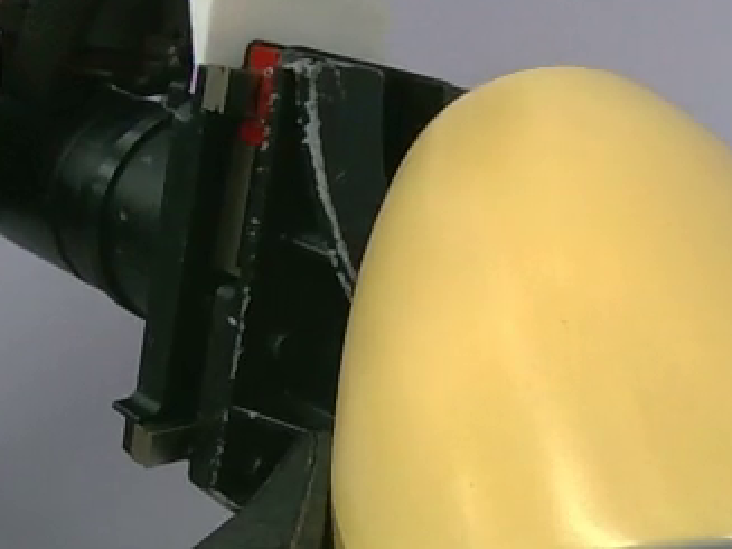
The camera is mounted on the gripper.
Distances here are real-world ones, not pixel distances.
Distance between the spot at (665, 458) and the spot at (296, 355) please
4.8 inches
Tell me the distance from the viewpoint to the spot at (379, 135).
7.4 inches
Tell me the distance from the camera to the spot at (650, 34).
24.1 inches
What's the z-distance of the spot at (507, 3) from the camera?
22.6 inches
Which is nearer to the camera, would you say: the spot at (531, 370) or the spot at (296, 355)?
the spot at (531, 370)
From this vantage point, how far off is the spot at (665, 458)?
3.1 inches
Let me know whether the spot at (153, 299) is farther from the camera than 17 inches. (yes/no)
no
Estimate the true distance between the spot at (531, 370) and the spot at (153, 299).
4.8 inches
